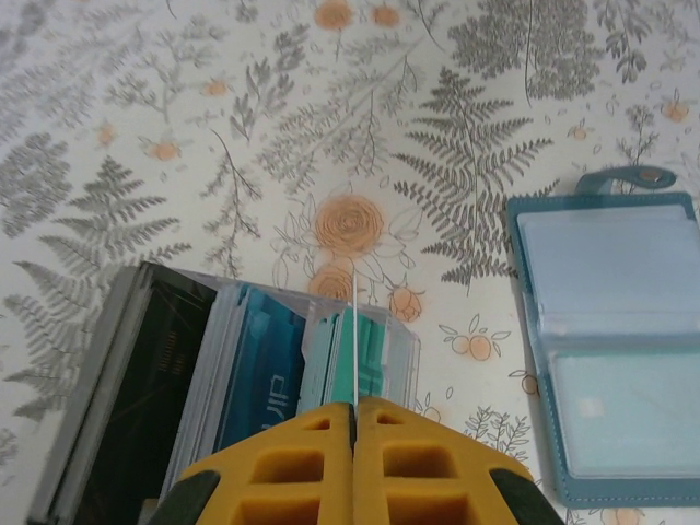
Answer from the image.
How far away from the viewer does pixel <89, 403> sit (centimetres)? 14.1 cm
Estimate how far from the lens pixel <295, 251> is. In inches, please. 9.7 in
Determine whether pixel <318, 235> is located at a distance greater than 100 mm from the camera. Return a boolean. True
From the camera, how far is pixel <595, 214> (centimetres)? 24.1 cm
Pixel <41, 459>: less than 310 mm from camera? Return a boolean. True
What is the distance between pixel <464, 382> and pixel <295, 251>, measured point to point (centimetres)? 11.4 cm
